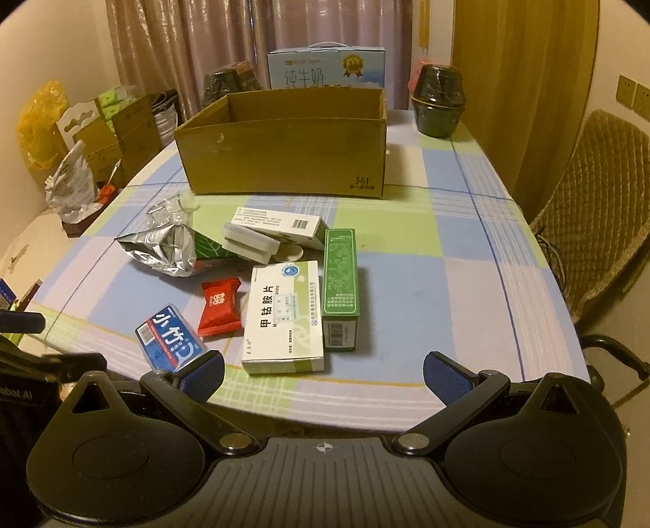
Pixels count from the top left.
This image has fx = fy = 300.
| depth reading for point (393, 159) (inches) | 21.6 |
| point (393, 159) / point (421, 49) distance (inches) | 34.1 |
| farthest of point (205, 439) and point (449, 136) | point (449, 136) |
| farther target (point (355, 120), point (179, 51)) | point (179, 51) |
